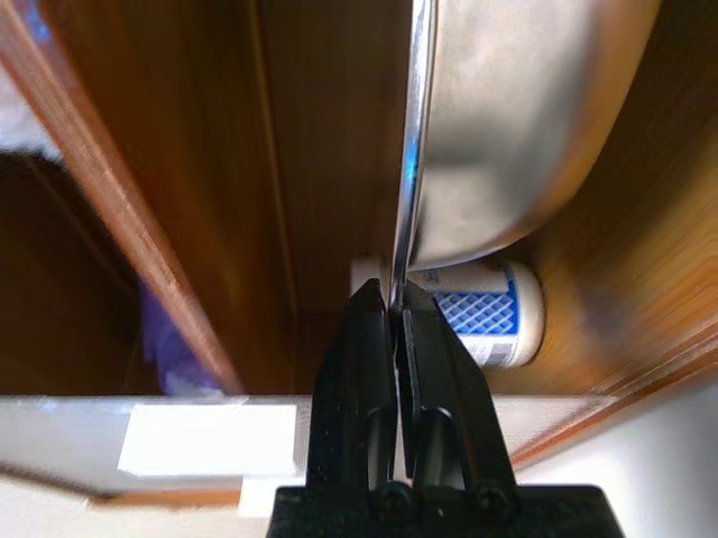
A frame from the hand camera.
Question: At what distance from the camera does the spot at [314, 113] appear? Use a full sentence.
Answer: In camera coordinates, the spot at [314, 113] has a depth of 0.298 m.

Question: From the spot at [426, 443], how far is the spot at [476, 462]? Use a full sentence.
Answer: Measured in 3D, the distance from the spot at [426, 443] to the spot at [476, 462] is 0.009 m.

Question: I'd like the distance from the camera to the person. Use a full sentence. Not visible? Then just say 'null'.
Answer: null

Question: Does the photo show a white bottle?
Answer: yes

